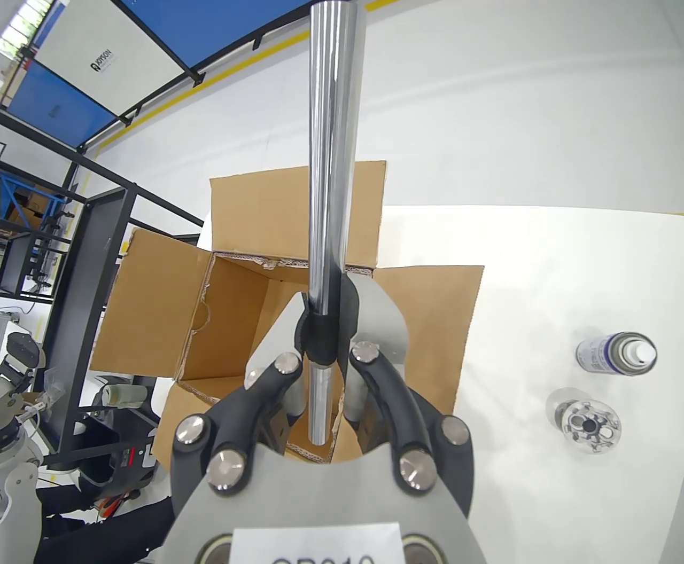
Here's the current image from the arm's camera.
Along the optical axis, the spot at column 149, row 291 is offset behind the spray can at column 614, row 353 by 0.160 metres.
In this image, the depth of the chrome rod at column 329, row 159 is roughly 0.086 metres.
Between the metal hub at column 586, row 424 and the spot at column 363, row 94, the one more in the foreground is the metal hub at column 586, row 424.
